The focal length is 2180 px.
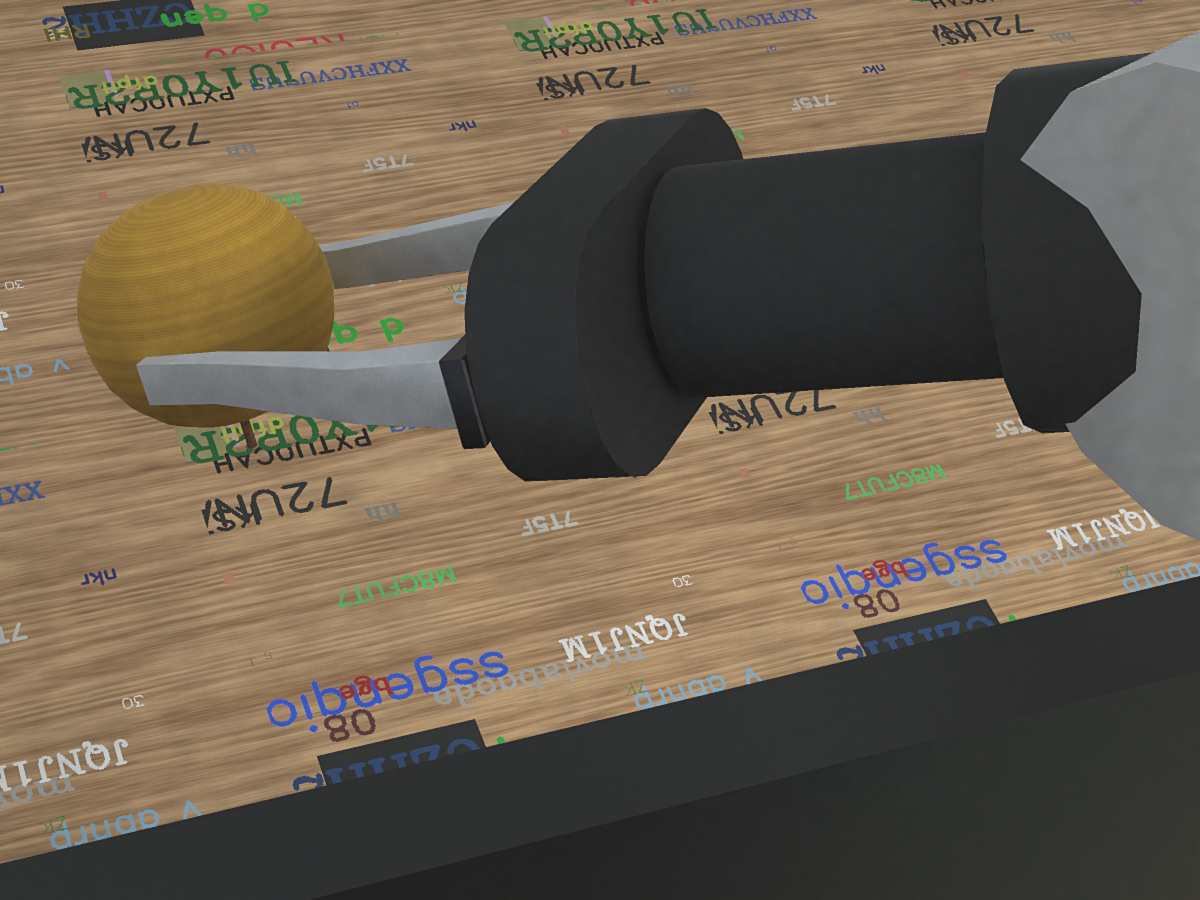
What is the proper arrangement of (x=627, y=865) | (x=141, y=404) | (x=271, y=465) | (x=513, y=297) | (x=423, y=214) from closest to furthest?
(x=627, y=865)
(x=513, y=297)
(x=141, y=404)
(x=271, y=465)
(x=423, y=214)

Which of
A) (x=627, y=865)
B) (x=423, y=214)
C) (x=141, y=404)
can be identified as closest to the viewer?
(x=627, y=865)

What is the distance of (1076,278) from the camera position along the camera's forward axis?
0.418m

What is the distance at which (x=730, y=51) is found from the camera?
191.1 cm

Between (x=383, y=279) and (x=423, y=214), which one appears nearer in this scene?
(x=383, y=279)

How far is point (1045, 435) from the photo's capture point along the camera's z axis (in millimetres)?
1658

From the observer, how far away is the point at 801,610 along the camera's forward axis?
59.55 inches

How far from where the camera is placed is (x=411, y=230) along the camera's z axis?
55.5 centimetres

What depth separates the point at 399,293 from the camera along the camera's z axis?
1659 millimetres

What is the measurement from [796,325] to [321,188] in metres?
1.306

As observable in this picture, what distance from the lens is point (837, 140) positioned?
185.2 cm

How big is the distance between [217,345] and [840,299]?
0.501ft

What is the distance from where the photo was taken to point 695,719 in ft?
1.269

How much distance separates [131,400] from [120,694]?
35.36 inches

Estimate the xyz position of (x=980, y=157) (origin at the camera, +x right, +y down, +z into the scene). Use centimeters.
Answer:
(7.8, -6.0, 44.4)

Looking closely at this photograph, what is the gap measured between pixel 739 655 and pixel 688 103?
57.5cm

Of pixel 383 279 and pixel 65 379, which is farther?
pixel 65 379

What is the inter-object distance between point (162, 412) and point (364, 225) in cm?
119.0

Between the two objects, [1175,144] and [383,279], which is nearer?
[1175,144]

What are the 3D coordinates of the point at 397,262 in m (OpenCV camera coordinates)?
(-0.052, -0.048, 0.556)

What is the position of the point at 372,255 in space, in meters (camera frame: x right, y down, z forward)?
(-0.058, -0.050, 0.556)

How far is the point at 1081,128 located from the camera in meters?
0.408

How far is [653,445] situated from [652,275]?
37mm
